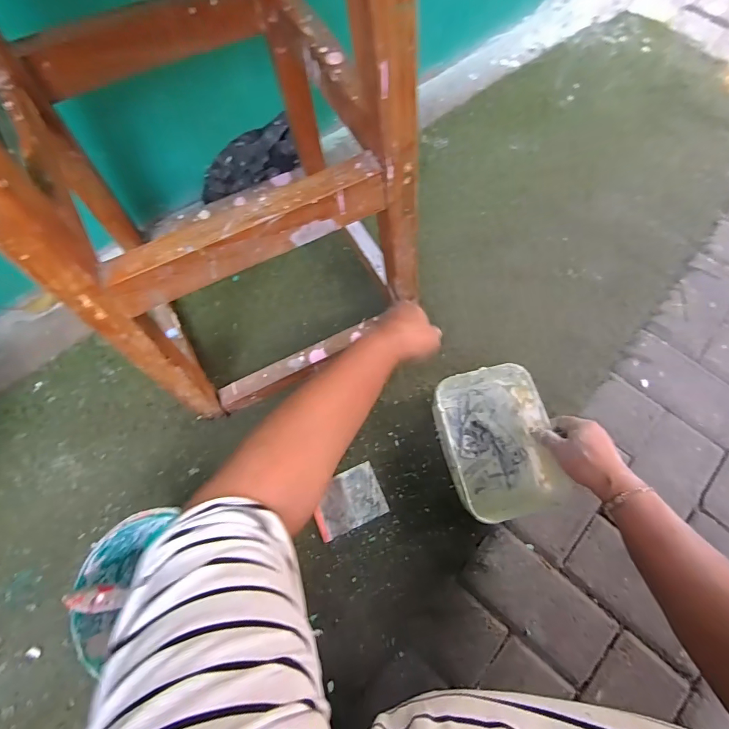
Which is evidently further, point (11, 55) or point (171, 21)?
point (171, 21)

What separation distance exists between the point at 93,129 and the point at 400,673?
87.3 centimetres

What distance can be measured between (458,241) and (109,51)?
1.784 ft

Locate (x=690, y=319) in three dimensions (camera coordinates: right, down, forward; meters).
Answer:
(0.573, -0.079, 0.696)

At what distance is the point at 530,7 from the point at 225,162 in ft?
2.63

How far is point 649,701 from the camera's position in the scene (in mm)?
527

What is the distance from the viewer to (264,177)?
0.69 m

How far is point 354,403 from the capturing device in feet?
1.15

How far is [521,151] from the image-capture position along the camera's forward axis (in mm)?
802

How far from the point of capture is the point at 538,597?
1.842 feet

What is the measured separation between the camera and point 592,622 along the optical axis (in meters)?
0.56

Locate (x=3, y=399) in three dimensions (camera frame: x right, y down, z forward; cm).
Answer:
(-58.1, 5.6, 63.7)

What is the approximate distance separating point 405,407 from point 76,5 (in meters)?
0.62

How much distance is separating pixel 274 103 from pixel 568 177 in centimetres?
57.1

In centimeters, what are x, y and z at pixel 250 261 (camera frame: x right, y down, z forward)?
(-10.1, -9.2, 35.1)

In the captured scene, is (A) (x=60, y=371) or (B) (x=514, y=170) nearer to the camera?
(A) (x=60, y=371)

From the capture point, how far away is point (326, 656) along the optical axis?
54.8 cm

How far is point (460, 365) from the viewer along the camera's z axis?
2.180 feet

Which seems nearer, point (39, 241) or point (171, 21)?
point (39, 241)

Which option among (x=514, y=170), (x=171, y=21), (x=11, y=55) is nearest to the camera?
(x=11, y=55)

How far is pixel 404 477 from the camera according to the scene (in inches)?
23.74

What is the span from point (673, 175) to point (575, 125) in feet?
0.72

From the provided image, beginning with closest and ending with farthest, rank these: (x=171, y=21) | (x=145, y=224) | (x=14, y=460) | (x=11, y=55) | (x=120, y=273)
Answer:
(x=120, y=273) → (x=11, y=55) → (x=171, y=21) → (x=14, y=460) → (x=145, y=224)
